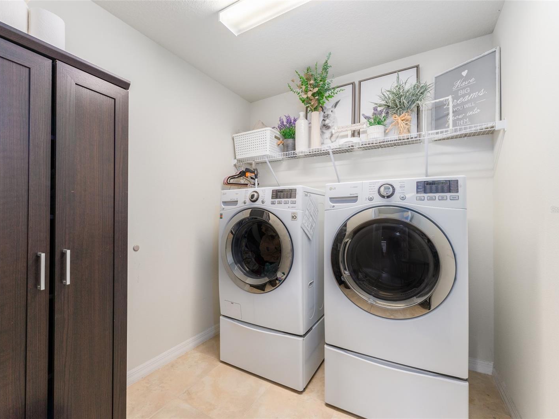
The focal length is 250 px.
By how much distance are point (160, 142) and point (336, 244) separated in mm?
1497

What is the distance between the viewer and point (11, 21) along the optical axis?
0.93 m

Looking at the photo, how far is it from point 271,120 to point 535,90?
81.9 inches

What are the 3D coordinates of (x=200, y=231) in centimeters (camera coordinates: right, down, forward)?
(-72, 20, 222)

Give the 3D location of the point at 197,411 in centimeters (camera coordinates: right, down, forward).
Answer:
(-49, 119, 145)

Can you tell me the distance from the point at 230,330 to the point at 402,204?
1482mm

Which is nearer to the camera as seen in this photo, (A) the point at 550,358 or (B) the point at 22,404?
(B) the point at 22,404

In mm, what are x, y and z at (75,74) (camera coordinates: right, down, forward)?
(-830, -551, 982)

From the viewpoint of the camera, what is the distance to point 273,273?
1683 mm

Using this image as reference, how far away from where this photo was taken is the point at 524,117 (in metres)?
1.33

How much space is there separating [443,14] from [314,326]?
89.7 inches

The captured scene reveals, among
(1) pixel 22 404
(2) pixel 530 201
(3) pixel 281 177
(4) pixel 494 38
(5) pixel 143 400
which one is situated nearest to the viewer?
(1) pixel 22 404

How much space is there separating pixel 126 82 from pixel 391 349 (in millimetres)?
1905

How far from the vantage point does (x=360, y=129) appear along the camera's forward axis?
2.16 m

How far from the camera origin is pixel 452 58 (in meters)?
1.97

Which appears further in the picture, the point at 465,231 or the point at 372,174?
the point at 372,174

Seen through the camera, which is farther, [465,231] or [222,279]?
[222,279]

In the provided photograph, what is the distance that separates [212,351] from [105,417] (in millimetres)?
1046

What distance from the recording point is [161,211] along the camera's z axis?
6.18 feet

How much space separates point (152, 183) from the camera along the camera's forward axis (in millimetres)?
1821

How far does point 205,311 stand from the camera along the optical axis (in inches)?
88.5

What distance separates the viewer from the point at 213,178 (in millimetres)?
2381

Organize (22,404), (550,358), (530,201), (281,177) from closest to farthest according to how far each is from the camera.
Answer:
(22,404) < (550,358) < (530,201) < (281,177)
